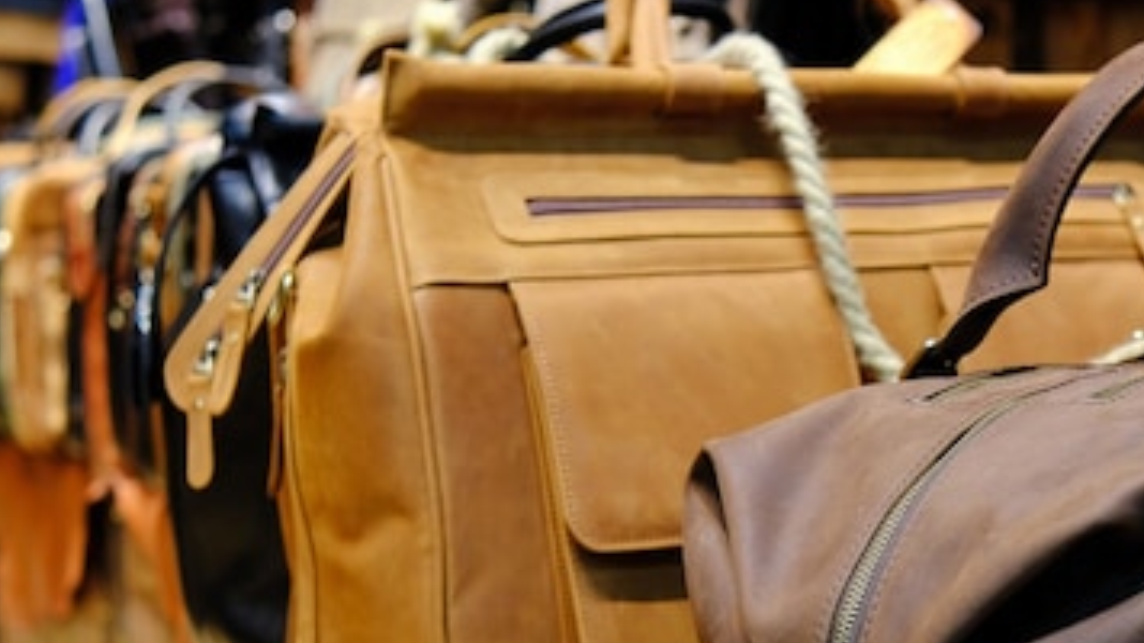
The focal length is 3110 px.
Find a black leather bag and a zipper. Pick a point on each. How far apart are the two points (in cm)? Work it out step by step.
Black leather bag: at (245, 448), depth ≈ 166.3 cm
Zipper: at (782, 204), depth ≈ 162.0 cm
Gap across the image ≈ 31.4 cm
Depth gap = 166.3 - 162.0 = 4.3 cm
Straight-line distance = √(gap across the image² + depth gap²) = √(31.4² + 4.3²) = 31.7 cm
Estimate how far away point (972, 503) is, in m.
1.188
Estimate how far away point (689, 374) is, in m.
1.523
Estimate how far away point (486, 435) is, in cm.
147.5
